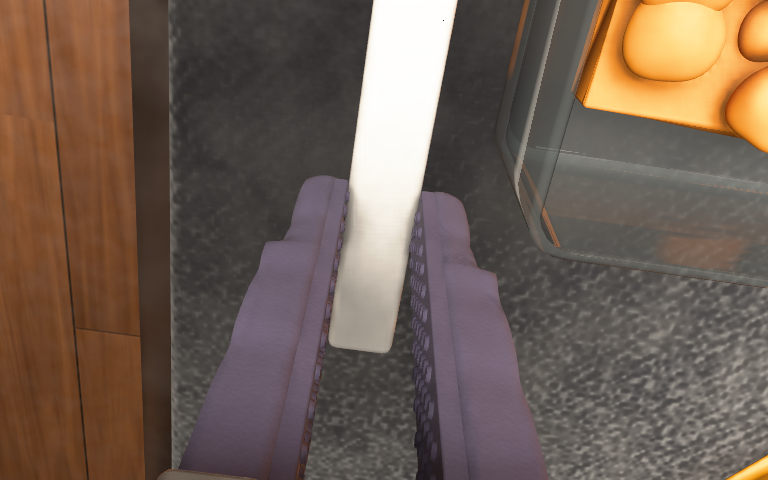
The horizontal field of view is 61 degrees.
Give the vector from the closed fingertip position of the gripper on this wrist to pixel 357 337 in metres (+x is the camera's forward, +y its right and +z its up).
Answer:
(0.012, -0.006, -0.034)

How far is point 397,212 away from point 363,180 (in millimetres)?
12

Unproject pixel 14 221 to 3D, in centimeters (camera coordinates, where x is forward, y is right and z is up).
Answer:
(113.2, -64.0, 3.2)

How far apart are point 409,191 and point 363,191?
0.44 inches

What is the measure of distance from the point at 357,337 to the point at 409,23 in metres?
0.084

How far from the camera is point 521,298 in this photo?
320mm

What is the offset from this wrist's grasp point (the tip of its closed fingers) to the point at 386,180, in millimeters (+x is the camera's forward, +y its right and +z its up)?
(-10, 2, 8)

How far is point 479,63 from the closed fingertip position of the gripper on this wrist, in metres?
0.126

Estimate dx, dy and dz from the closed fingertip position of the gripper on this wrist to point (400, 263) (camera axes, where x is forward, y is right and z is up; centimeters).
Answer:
(0.1, 0.5, -1.3)

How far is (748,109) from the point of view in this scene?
0.745 feet

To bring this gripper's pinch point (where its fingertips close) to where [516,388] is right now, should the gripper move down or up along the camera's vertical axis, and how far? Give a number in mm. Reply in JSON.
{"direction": "down", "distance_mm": 29}

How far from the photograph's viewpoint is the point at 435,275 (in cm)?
12.7

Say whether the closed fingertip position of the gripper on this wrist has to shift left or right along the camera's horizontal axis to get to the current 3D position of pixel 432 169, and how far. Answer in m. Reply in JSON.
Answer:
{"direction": "right", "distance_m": 0.022}

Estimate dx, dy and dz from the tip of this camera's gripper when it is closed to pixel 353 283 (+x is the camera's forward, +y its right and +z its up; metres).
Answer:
(0.004, -0.007, -0.018)

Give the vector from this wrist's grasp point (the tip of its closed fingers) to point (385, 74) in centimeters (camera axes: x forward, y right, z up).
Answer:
(-2.1, 0.1, 3.0)

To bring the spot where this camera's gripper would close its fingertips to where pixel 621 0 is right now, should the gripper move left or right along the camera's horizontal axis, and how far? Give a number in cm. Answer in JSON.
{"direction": "right", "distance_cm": 8.3}

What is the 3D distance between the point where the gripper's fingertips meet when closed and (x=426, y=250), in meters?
0.034

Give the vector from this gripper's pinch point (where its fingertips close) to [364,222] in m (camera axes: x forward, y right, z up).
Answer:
(-0.004, -0.004, -0.002)

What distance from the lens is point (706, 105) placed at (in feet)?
0.798

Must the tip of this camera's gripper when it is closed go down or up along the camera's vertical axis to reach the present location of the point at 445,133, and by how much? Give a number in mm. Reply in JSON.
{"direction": "up", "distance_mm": 39}
